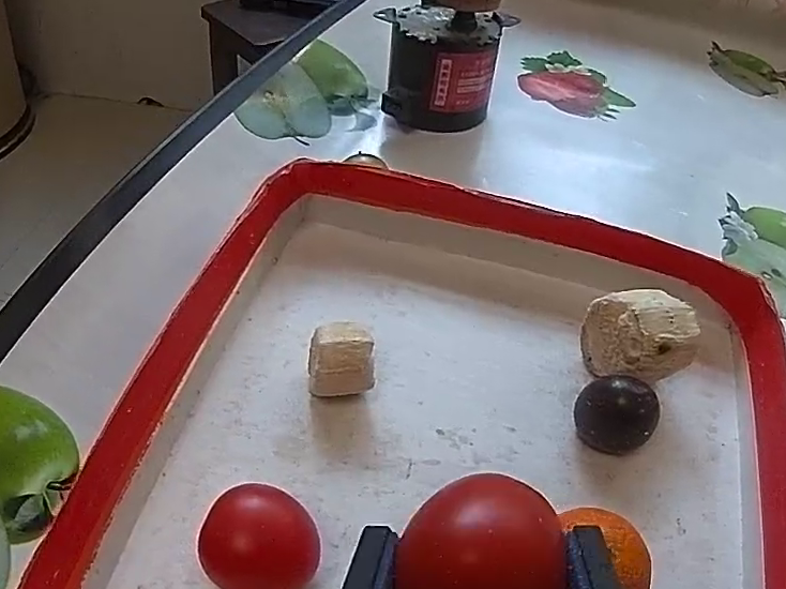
**Suppose the arm on whichever side of the frame is closer handles the dark plum. Is that the right-side arm?**
yes

**If I crop a thin strip at a time from the left side, which of the red tomato seen at [481, 568] or the dark plum stays in the picture longer?**
the dark plum

**If the dark plum and the red tomato seen at [481, 568] were towed in a line straight toward the camera, would the red tomato seen at [481, 568] be in front?**
yes

**In a left-to-right mirrored copy of this picture, which half holds the part of the red-rimmed tray seen at [775, 444]: left or right?**
left

